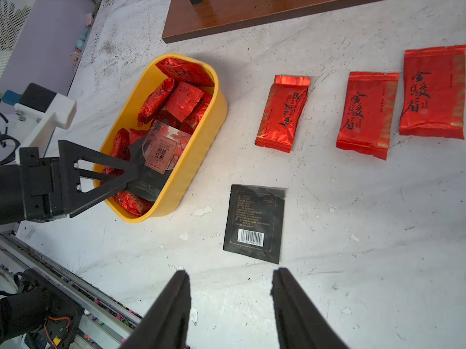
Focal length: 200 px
**Question:** need to line the fingers up with the red-and-black tea bag located at (x=372, y=88), which way, left or right?
**Answer:** Right.

**Question:** To get the red sachet located at (x=434, y=67) straight ahead of the gripper, up or down in its camera view?
**Answer:** Up.

**Question:** Teleop check — nudging the hand 12 centimetres forward, would it still be short of the red-and-black tea bag located at (x=372, y=88)? Write 1 for yes and 0 for no.
**Answer:** 1

**Question:** In the eye-in-hand camera, how far vertically is the red-and-black tea bag located at (x=372, y=88) from the gripper's approach line? A rough figure will do. Say it as you would aloud.
**Answer:** Up: five centimetres.

**Question:** lateral delta fingertips to the red sachet located at (x=434, y=67)
A rough figure will do. Say it as you would aloud.
**Answer:** Right: twenty-three centimetres.

**Question:** The red sachet located at (x=434, y=67) — how far ahead of the fingertips along the approach axis? A rough figure will do. Say it as you would aloud.
**Answer:** Nineteen centimetres.

